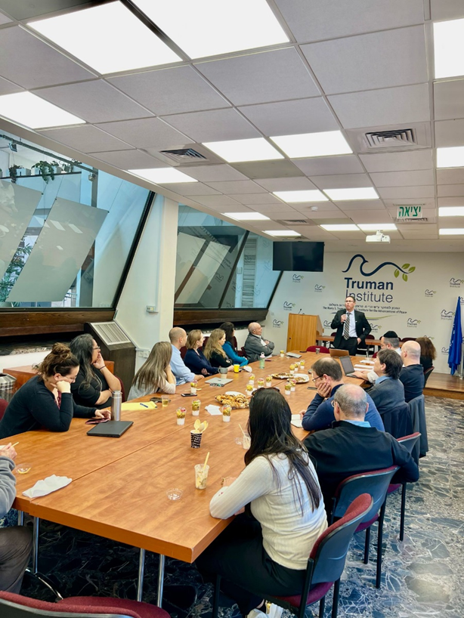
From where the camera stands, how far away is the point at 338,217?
734 centimetres

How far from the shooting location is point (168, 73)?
2.81 m

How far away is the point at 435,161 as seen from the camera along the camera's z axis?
165 inches

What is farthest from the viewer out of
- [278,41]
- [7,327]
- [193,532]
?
[7,327]

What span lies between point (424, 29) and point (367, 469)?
239 cm

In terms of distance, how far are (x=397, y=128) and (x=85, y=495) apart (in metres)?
3.40

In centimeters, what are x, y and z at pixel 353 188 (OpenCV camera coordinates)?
(151, -150, 537)

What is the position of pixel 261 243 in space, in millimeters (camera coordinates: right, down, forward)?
(810, -1773, 11703)

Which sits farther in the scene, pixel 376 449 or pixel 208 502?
pixel 376 449

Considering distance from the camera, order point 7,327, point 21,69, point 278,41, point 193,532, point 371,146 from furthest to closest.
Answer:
1. point 7,327
2. point 371,146
3. point 21,69
4. point 278,41
5. point 193,532

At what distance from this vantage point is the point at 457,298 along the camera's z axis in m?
11.1

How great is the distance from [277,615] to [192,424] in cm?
135

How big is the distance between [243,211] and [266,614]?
5992 millimetres

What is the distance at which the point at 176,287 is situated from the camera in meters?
8.77

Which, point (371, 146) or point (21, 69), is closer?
point (21, 69)

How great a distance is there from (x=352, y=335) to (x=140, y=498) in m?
7.31

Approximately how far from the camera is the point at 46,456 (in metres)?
2.42

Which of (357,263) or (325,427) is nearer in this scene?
(325,427)

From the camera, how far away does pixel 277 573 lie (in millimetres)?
1875

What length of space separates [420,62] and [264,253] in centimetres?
953

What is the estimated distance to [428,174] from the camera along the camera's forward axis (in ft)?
15.1

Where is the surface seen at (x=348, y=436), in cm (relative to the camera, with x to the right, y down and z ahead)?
(67, 74, 250)

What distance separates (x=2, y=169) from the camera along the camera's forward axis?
4.88 metres
